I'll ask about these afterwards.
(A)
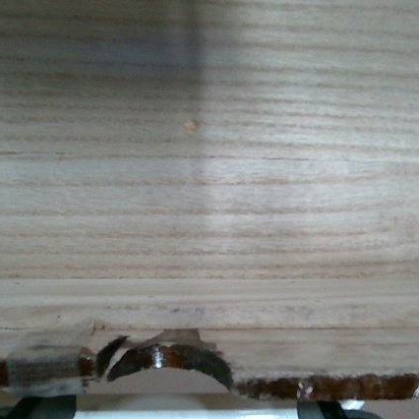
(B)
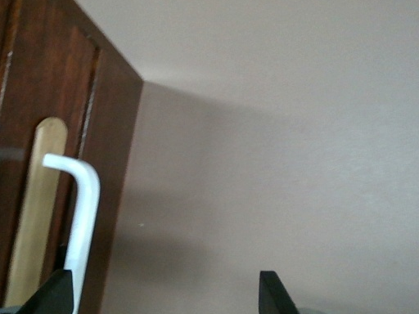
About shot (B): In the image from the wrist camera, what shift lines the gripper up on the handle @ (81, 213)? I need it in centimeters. Correction is 4.7 cm to the left and 3.6 cm up.
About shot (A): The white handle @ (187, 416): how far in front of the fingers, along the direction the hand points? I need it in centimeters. 3.3 cm from the fingertips.
